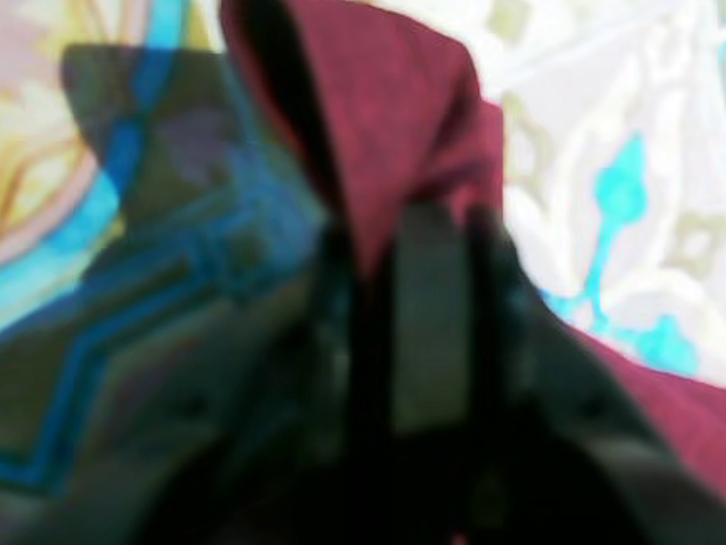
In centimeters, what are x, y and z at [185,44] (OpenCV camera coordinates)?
(-2.4, -3.1, 12.7)

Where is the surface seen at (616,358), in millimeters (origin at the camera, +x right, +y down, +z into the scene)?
(45, 15, 160)

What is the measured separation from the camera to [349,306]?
0.334 ft

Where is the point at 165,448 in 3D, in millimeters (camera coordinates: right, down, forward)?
(-18, 16, 83)

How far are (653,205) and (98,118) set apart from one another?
0.10 metres

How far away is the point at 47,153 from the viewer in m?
0.12

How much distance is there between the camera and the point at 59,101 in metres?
0.12

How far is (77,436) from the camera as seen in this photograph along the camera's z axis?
0.12 meters

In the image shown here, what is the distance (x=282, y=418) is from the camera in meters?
0.09

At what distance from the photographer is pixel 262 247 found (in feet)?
0.43

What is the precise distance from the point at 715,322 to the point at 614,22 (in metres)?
0.06

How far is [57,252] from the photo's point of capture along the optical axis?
120 mm

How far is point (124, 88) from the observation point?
12.3 cm

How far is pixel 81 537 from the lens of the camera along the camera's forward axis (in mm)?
73
